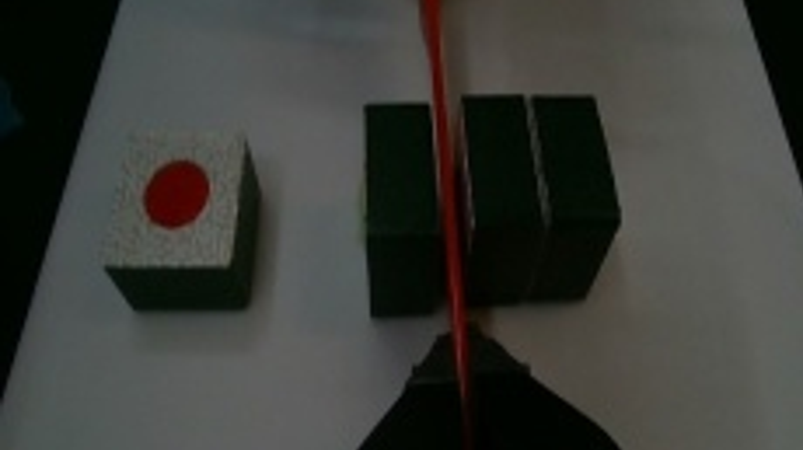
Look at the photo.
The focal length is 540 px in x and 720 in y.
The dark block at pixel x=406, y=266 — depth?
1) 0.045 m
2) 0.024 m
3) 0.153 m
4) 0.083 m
3) 0.153 m
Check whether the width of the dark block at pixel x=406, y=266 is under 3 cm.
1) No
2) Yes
2) Yes
